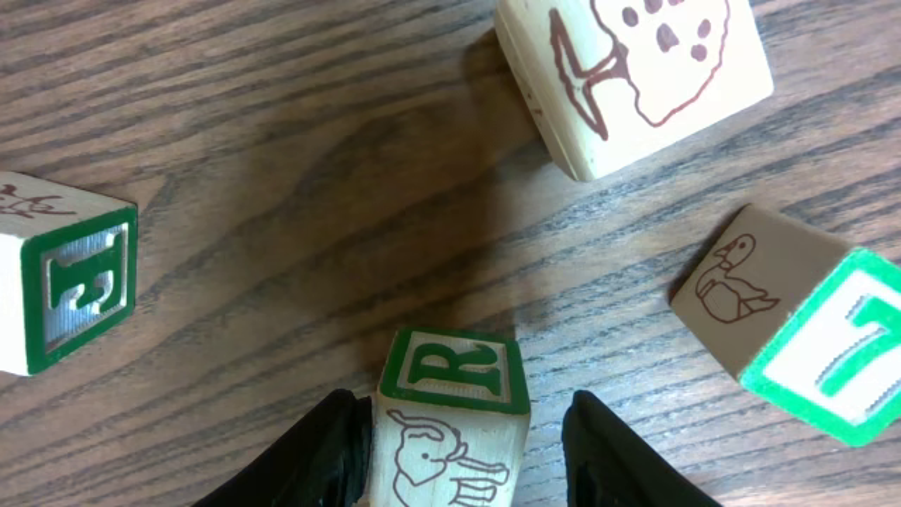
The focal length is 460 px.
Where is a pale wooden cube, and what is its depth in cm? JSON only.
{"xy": [786, 302], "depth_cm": 7.8}
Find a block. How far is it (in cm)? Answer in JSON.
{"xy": [66, 226], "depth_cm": 8.8}
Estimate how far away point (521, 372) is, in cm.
10.0
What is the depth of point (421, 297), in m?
0.111
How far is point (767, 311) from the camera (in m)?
0.080
